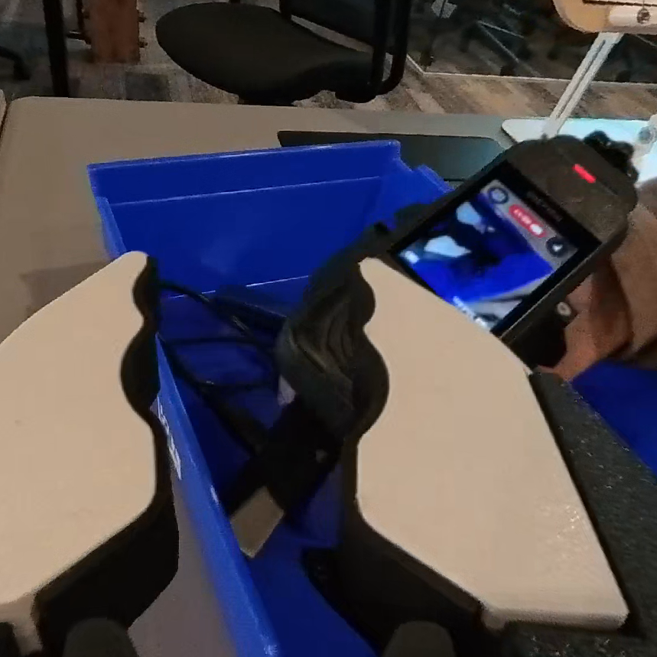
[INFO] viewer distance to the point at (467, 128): 74 centimeters.
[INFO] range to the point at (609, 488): 8 centimeters.
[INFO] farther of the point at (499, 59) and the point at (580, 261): The point at (499, 59).
